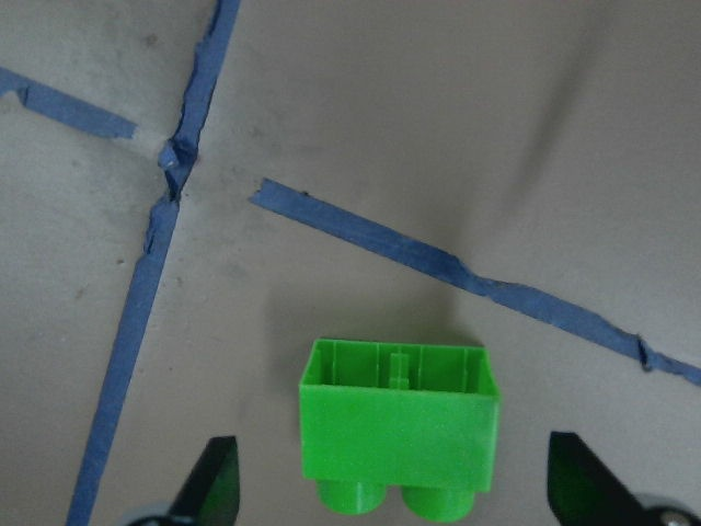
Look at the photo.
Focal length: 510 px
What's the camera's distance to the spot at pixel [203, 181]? It's 17.7 cm away.
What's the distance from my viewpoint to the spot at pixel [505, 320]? 18.1 cm.
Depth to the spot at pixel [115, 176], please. The spot at pixel [115, 176] sits about 17.9 cm away.
